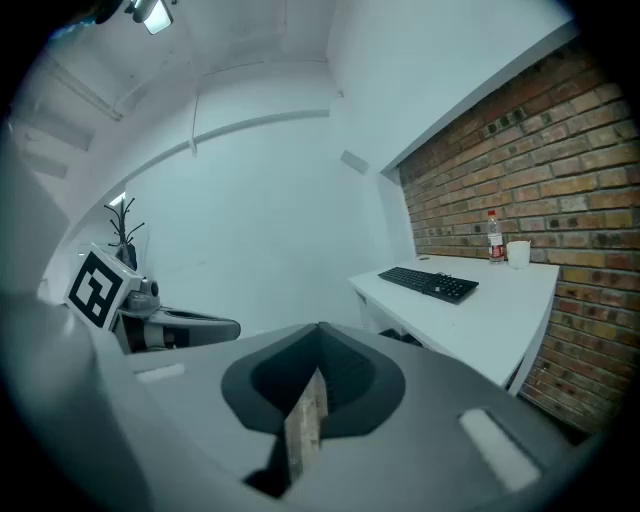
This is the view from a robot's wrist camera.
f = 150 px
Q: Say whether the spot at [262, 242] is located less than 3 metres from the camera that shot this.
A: Yes.
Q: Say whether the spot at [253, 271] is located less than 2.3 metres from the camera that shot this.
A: Yes.
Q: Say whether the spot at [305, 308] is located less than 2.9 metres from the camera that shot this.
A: Yes.
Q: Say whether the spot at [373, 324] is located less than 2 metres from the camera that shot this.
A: Yes.
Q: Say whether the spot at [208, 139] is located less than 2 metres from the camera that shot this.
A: Yes.
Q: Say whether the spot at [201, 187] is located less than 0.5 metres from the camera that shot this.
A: No.
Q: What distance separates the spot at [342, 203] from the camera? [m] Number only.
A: 1.137
